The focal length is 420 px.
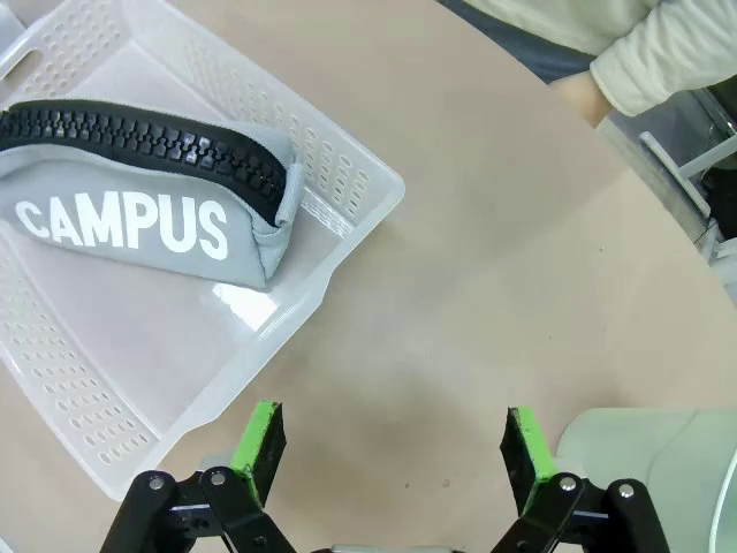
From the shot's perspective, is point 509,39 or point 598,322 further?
point 509,39

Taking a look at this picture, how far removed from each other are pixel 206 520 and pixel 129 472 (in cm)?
12.2

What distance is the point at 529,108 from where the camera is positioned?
1.008 feet

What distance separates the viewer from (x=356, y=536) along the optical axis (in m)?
0.235

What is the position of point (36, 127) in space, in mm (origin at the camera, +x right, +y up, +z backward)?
(-169, 80, -152)

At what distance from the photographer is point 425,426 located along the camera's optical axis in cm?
25.3

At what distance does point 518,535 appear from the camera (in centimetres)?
7.3

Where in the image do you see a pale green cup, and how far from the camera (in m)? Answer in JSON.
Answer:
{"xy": [645, 461], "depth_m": 0.163}

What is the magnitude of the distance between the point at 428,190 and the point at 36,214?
0.263 meters

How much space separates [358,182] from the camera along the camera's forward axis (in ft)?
0.716

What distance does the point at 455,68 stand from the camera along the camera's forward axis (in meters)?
0.305

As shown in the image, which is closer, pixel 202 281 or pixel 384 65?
pixel 202 281

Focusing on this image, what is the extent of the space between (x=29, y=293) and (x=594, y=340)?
41.1 centimetres

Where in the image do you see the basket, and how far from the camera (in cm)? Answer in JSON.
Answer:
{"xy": [358, 190], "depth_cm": 22.5}

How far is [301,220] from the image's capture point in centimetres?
26.5

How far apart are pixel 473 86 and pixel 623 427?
10.65 inches

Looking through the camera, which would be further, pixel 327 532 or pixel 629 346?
pixel 629 346

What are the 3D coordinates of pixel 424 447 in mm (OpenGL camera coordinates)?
(35, -104, -251)

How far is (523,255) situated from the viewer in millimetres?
282
